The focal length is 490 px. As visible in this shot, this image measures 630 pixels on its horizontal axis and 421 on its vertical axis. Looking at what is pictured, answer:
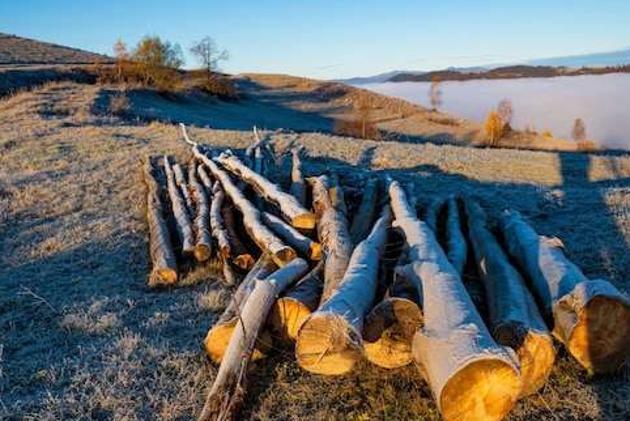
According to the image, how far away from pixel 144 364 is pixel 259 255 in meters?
2.77

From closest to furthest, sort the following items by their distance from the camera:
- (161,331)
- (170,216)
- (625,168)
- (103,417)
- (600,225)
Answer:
(103,417) < (161,331) < (600,225) < (170,216) < (625,168)

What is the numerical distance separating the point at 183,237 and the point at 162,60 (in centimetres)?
4057

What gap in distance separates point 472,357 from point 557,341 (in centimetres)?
169

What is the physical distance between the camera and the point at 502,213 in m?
7.37

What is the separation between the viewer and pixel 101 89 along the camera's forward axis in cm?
3088

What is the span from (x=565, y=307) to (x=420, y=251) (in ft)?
4.67

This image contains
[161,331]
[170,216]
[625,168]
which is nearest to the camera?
[161,331]

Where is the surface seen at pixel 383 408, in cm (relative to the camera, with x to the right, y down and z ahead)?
(50, 144, 354)

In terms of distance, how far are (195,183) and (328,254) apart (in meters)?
5.46

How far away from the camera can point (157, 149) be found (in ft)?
48.6

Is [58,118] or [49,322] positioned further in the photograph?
[58,118]

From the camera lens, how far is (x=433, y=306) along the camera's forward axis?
139 inches

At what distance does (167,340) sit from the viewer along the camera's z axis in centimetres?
477

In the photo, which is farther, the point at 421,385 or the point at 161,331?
the point at 161,331

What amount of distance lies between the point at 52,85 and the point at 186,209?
27.6m

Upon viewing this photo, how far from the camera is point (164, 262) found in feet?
21.0

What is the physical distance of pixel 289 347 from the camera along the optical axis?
436 centimetres

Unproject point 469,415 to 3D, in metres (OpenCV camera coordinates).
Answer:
(0.94, 1.24, 2.93)

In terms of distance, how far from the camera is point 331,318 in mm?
3423

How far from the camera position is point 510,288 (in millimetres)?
4291

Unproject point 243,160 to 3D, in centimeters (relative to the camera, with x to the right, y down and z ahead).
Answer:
(-171, -122, 1178)
